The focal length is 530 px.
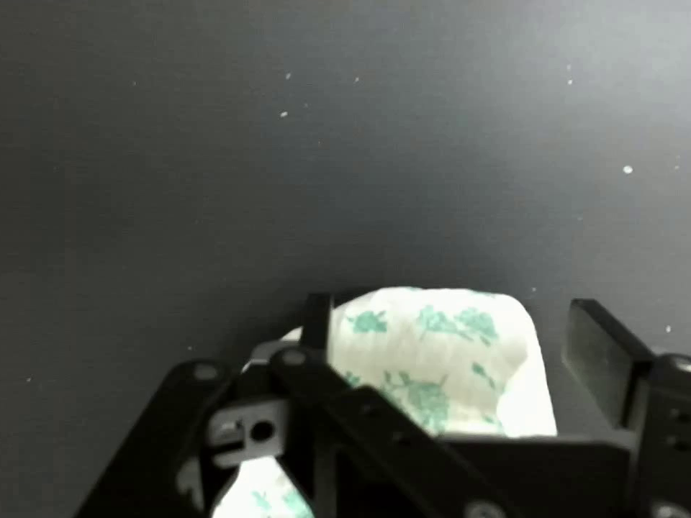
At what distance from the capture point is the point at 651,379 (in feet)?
0.366

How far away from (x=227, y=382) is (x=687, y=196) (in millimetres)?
166

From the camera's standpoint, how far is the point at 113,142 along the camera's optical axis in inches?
7.72

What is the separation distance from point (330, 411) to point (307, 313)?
0.054 meters

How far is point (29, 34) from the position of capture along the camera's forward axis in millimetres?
193

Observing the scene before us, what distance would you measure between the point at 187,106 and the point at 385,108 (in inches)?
2.80

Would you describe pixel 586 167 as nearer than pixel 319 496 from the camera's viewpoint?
No

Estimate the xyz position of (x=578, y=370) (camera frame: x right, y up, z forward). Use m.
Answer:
(0.070, -0.034, 0.157)

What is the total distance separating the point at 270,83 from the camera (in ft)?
0.615

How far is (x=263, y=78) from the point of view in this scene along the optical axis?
0.187 meters

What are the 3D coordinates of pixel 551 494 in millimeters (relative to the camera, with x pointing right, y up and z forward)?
(32, -37, 82)

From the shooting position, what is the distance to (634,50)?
175 millimetres

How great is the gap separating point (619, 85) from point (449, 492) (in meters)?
0.159

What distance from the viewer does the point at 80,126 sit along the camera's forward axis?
0.196 m

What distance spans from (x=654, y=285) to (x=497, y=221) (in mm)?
61

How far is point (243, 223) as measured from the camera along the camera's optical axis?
0.196 m

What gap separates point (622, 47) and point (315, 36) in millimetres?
103

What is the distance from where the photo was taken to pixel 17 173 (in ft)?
0.660

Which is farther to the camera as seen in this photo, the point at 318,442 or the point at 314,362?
the point at 314,362

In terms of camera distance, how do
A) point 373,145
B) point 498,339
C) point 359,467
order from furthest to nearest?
point 373,145 > point 498,339 > point 359,467

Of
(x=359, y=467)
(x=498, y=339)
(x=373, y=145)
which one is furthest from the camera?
(x=373, y=145)

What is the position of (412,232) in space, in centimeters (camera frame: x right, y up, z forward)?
(2.4, 1.0, 19.1)

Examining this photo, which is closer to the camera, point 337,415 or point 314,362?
point 337,415
